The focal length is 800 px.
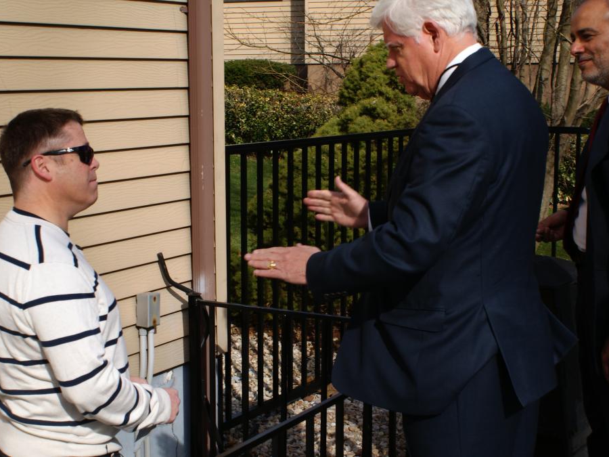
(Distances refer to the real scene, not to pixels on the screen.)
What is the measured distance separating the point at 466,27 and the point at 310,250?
30.3 inches

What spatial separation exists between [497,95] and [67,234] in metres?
1.29

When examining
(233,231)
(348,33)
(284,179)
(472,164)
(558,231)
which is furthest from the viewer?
(348,33)

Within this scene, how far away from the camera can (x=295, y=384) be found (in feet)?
19.0

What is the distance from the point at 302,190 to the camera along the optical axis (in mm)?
4918

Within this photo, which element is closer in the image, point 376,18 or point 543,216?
point 376,18

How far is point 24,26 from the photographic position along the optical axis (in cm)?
341

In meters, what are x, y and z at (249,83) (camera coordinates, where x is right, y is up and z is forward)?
(-1.35, 3.54, 19.49)

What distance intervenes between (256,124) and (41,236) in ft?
46.3

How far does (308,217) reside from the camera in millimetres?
6315

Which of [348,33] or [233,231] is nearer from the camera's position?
[233,231]

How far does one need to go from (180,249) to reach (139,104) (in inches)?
32.1

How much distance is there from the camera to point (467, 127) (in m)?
2.09

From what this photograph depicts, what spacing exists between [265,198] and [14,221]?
4824mm

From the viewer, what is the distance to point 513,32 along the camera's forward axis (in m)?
9.36

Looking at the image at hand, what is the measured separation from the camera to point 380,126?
734 cm

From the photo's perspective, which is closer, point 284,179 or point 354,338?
point 354,338

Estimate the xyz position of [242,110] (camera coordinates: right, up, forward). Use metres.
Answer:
(-1.27, 2.43, 16.32)

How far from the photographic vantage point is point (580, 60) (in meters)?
3.25

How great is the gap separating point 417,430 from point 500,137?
0.87m

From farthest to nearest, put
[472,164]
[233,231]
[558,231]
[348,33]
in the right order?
[348,33], [233,231], [558,231], [472,164]

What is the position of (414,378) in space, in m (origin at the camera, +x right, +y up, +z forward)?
(0.31, -0.42, 2.23)

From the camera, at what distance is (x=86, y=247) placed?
373 centimetres
